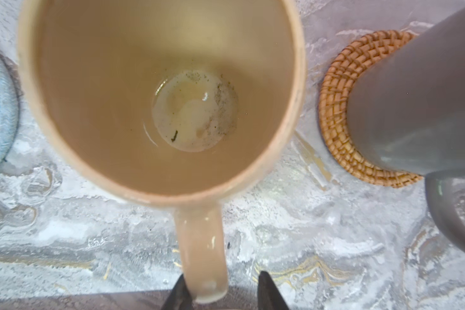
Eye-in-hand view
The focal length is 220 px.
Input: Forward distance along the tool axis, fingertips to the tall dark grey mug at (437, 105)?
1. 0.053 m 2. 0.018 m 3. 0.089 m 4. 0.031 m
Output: 4
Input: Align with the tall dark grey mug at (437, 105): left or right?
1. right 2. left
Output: 1
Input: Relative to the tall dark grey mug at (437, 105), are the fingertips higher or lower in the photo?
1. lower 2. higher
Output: 1
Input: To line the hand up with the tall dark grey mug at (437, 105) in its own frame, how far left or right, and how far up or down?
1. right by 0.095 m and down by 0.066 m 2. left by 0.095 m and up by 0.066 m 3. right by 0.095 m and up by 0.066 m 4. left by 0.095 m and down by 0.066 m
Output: 3
